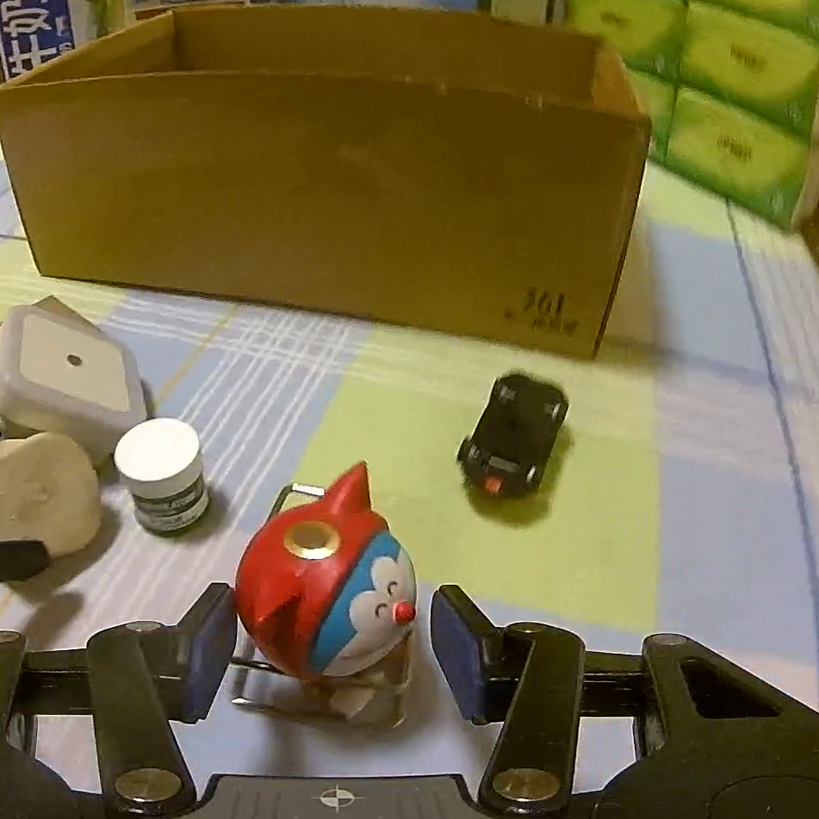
When packing a bag, which of the cardboard box at <435, 170> or the black toy car is the bulkier item to fit in?
Answer: The cardboard box
When sorting by increasing size, is it an error if the black toy car comes later than the cardboard box at <435, 170>?
Answer: Yes
